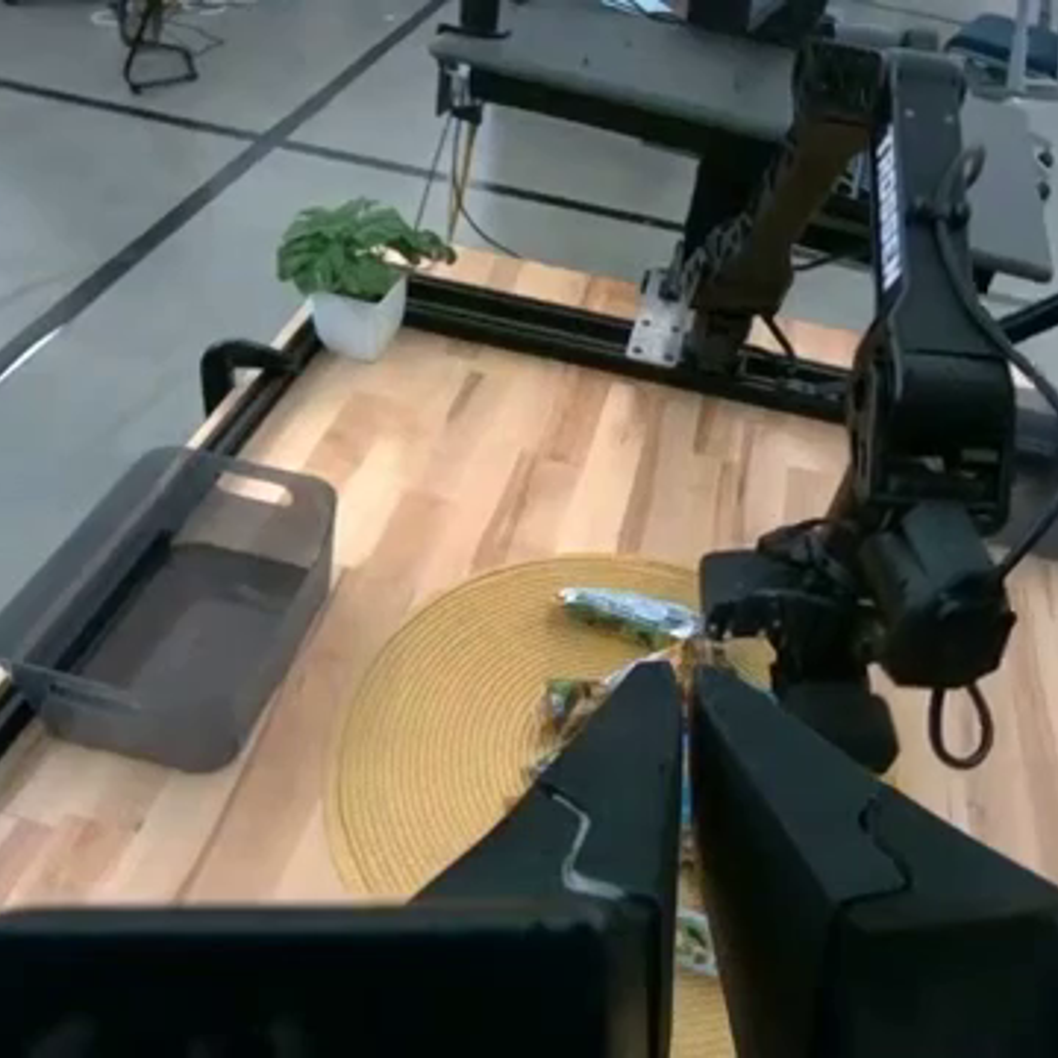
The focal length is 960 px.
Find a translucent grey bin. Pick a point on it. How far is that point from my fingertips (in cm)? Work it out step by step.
Where the fingertips would meet: at (684, 704), depth ≈ 11.0 cm
Translucent grey bin: at (148, 636), depth ≈ 59.6 cm
Forward = object depth − fingertip depth = 59.6 − 11.0 = 48.6 cm
Right of the fingertips ≈ -29.2 cm
Down from the fingertips ≈ 4.3 cm
Straight-line distance = √(forward² + right² + down²) = √(48.6² + (-29.2)² + 4.3²) = 56.9 cm
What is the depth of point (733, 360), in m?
0.832
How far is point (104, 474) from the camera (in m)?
1.752
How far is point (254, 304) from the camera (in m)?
2.127
